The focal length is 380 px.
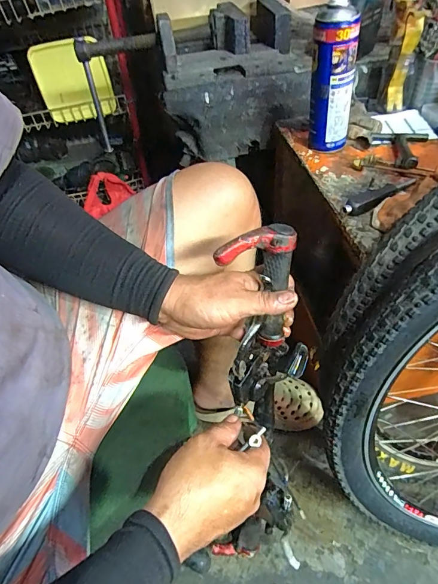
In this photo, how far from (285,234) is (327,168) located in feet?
1.087

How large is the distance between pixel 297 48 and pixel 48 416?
2.886ft

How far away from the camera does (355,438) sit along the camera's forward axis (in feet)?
1.597

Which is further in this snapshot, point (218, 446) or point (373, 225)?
point (373, 225)

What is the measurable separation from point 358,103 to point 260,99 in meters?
0.189

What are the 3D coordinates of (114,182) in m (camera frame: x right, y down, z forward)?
(-0.328, -0.343, 1.202)

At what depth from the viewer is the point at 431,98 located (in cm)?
72.5

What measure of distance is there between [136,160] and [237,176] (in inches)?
38.30

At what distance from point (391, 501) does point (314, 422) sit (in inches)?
9.22

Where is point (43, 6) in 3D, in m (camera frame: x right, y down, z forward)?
(-0.429, -0.697, 0.935)

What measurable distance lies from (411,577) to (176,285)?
0.666 metres

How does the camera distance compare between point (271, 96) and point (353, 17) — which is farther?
point (271, 96)

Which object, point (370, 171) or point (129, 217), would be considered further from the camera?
point (370, 171)

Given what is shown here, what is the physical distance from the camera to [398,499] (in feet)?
1.918

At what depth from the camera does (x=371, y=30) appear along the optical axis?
763 mm

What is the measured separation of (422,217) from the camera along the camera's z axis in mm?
426

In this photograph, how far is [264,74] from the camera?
75.4cm

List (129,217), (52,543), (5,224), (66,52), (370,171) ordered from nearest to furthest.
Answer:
1. (52,543)
2. (5,224)
3. (129,217)
4. (370,171)
5. (66,52)

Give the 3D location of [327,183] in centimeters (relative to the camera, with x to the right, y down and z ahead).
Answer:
(17.5, -17.5, 61.6)

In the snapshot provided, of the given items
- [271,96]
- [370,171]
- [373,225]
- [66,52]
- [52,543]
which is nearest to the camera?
[52,543]

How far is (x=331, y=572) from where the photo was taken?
0.659m

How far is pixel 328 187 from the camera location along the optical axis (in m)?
0.608

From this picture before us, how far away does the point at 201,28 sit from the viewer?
782 mm
